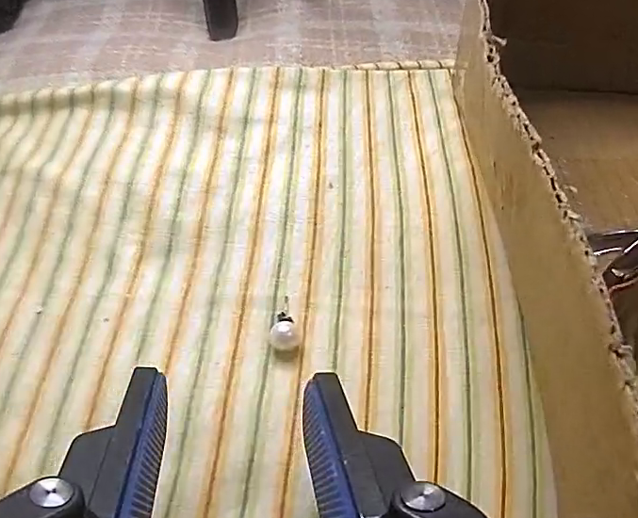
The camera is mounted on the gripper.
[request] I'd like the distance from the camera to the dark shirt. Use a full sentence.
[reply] I can't spot any dark shirt.
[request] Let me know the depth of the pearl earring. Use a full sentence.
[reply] Seen from the camera, the pearl earring lies at a depth of 0.158 metres.
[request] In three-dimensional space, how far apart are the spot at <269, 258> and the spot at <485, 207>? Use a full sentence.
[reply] From the spot at <269, 258> to the spot at <485, 207> it is 0.076 metres.
